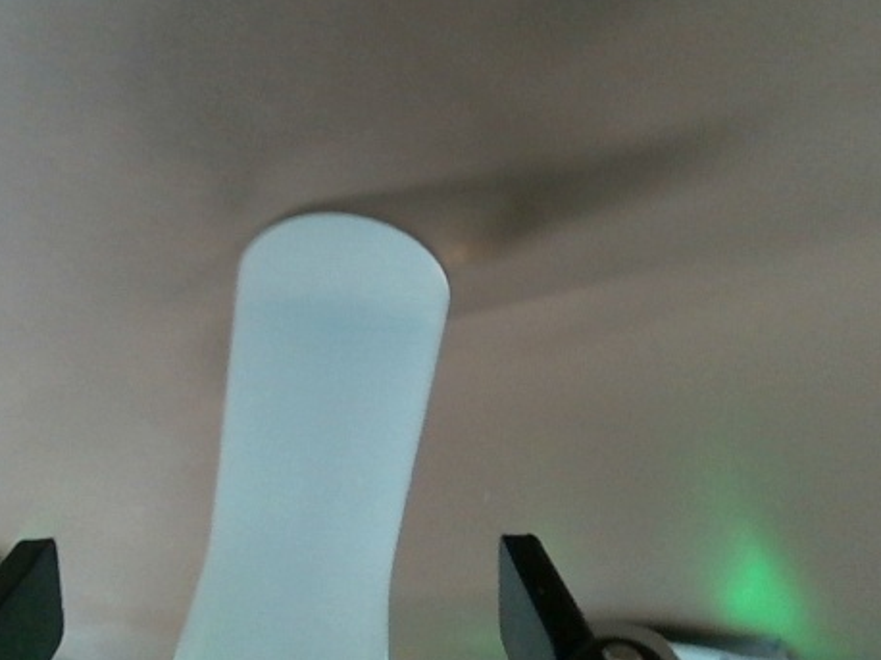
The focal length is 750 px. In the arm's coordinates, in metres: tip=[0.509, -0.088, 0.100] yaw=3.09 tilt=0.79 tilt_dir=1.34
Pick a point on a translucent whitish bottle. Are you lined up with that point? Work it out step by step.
Translucent whitish bottle: at (341, 295)
Spot straight below the gripper: (347, 224)
Offset right in the picture ≈ 0.001 m
Offset up in the picture ≈ -0.008 m
Picture right, in the arm's axes = (cos(yaw), sin(yaw)) = (cos(3.09), sin(3.09)) = (-0.999, 0.052)
Picture up, in the arm's axes = (-sin(yaw), cos(yaw)) = (-0.052, -0.999)
Move = offset right × picture right + offset up × picture up = 0.001 × (-0.999, 0.052) + (-0.008) × (-0.052, -0.999) = (-0.001, 0.008) m
New position = tip + move = (0.509, -0.088) + (-0.001, 0.008) = (0.508, -0.080) m
Length of the move = √((-0.001)² + 0.008²) = 0.008 m
Lined up (within 0.02 m)? 0.008 < 0.02, so yes
